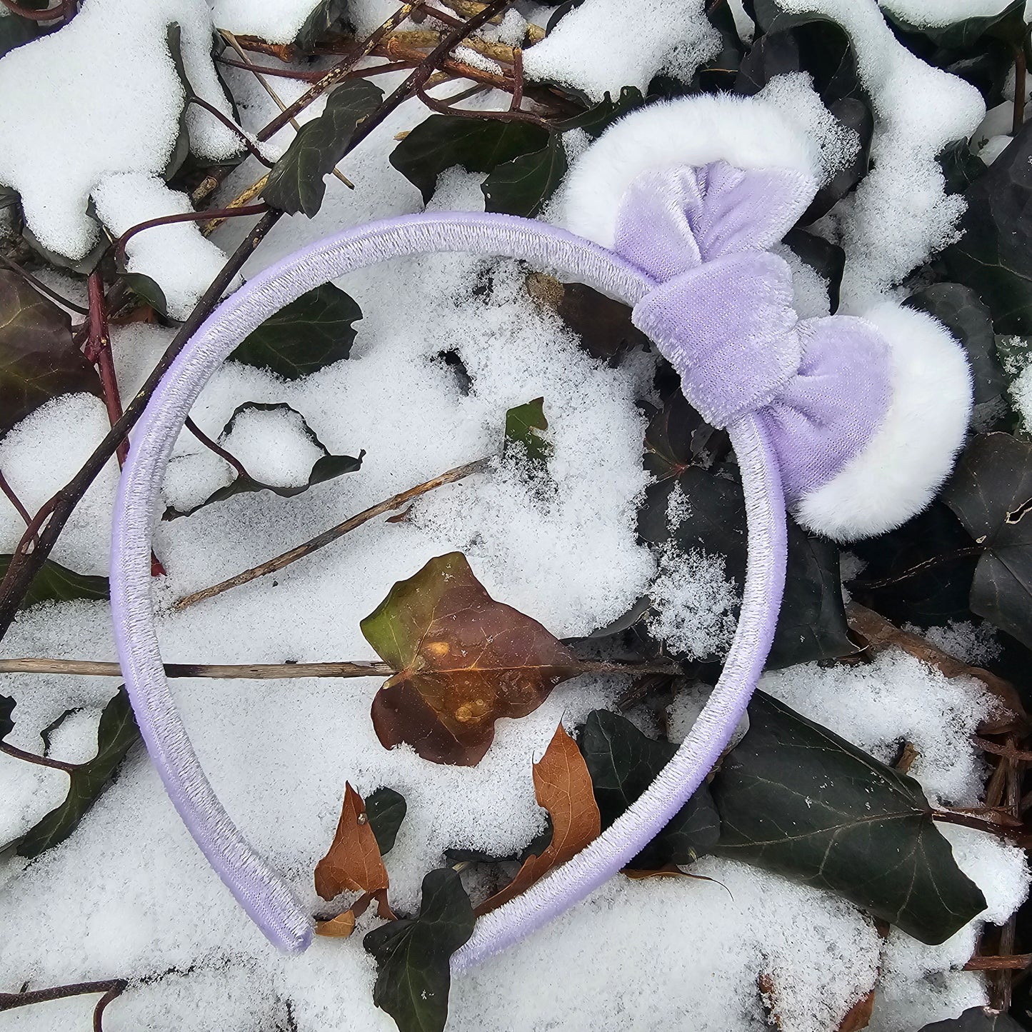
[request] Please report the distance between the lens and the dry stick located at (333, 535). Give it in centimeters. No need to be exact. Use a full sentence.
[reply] The dry stick located at (333, 535) is at a depth of 28 cm.
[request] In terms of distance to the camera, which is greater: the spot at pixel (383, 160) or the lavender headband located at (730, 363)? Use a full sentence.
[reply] In terms of distance to the camera, between the spot at pixel (383, 160) and the lavender headband located at (730, 363) the larger belongs to the spot at pixel (383, 160).
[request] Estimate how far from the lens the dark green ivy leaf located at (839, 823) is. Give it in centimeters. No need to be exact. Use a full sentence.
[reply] The camera's distance to the dark green ivy leaf located at (839, 823) comes out to 25 cm.
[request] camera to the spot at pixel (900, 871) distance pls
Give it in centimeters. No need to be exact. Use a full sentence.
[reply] The estimated depth of the spot at pixel (900, 871) from the camera is 25 cm.
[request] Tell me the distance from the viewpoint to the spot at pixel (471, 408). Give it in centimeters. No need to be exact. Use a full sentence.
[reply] Relative to the camera, the spot at pixel (471, 408) sits at a depth of 29 cm.
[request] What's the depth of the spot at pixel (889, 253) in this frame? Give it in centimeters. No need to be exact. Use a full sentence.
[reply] The camera sees the spot at pixel (889, 253) at a depth of 27 cm.
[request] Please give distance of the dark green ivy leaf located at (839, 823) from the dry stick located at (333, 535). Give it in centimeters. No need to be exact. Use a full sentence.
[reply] distance from the dark green ivy leaf located at (839, 823) to the dry stick located at (333, 535) is roughly 12 cm
